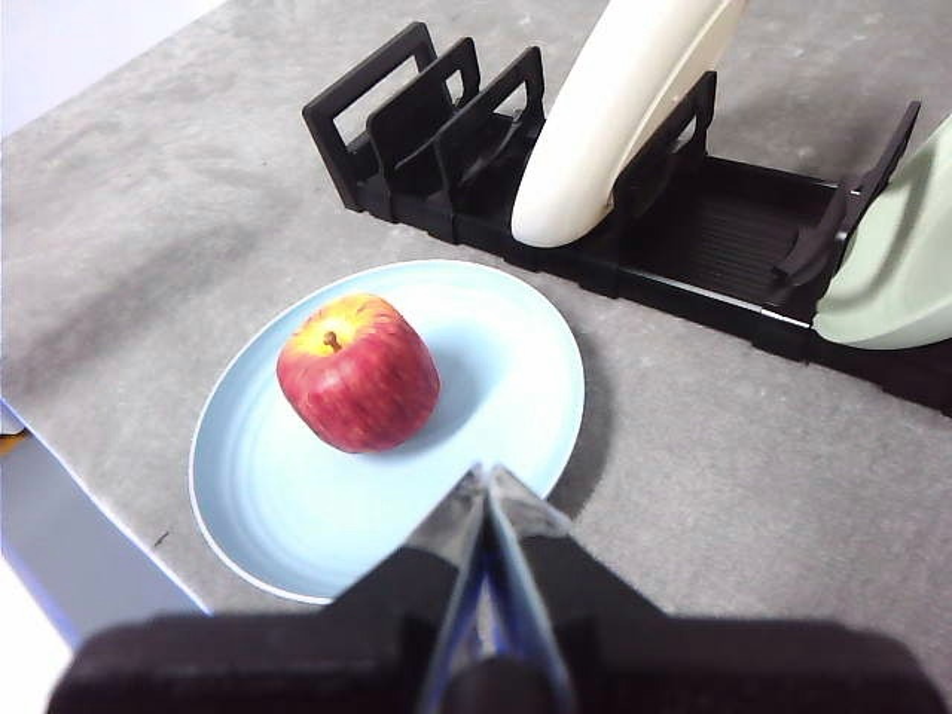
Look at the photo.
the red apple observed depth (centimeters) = 29.2
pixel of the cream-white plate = (x=625, y=106)
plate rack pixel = (x=445, y=136)
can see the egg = No
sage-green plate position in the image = (x=899, y=252)
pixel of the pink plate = Not in view
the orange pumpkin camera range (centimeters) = Can't see any orange pumpkin
